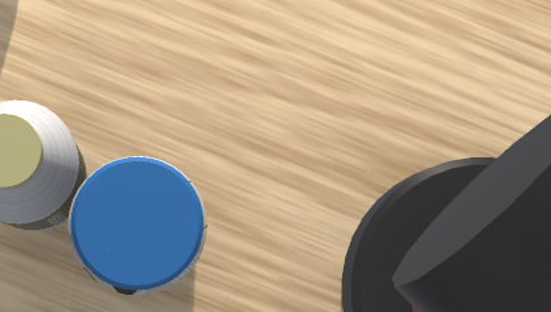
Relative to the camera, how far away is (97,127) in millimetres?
578

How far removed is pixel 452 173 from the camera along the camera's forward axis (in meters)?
0.561

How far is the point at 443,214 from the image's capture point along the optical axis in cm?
46.5

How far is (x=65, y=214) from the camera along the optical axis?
53.8 cm

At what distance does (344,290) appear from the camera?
0.572 m

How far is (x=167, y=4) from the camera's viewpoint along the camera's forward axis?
590 millimetres

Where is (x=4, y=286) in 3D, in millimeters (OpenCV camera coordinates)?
(-140, 68, 563)

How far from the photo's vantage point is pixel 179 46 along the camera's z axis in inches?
23.14

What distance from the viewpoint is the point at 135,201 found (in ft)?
1.506

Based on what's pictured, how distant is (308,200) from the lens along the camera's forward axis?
1.925 feet
